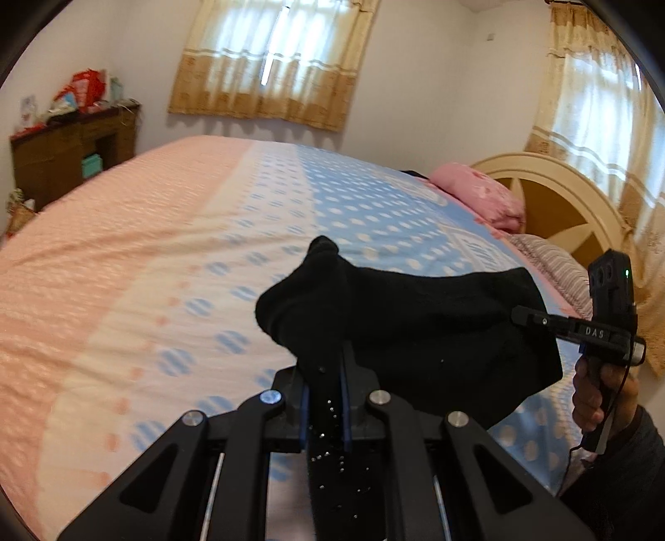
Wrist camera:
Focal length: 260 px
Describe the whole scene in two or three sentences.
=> A gripper is holding up a dark piece of fabric over a bed with a patterned cover in peach, white and blue. On the right, a hand grips another handheld device that also holds the fabric, near a curved headboard. Curtained windows let in light, and a desk with various items on it stands in the far left corner.
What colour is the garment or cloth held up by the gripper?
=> The cloth held by the gripper is black.
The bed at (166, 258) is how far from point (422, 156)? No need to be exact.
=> ~2494 millimeters
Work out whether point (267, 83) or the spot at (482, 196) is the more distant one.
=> point (267, 83)
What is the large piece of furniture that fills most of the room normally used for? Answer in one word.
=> Sleeping
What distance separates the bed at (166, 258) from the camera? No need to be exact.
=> ~281 millimeters
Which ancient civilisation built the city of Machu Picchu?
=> Machu Picchu was built by the Inca.
